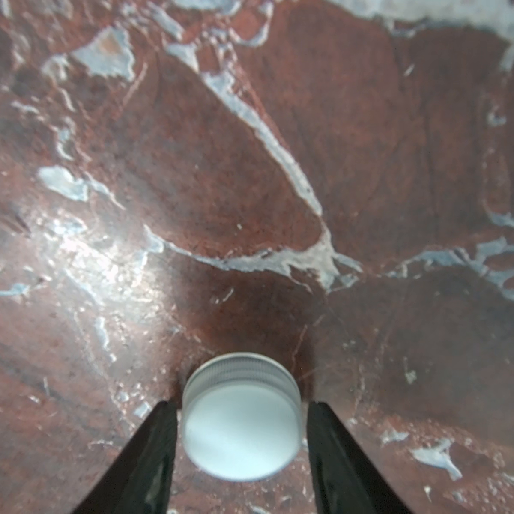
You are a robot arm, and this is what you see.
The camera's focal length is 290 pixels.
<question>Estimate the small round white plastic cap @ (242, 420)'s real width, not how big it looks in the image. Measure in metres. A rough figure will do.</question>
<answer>Approximately 0.04m.</answer>
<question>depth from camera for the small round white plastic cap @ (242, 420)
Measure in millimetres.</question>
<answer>Roughly 87mm from the viewpoint.</answer>
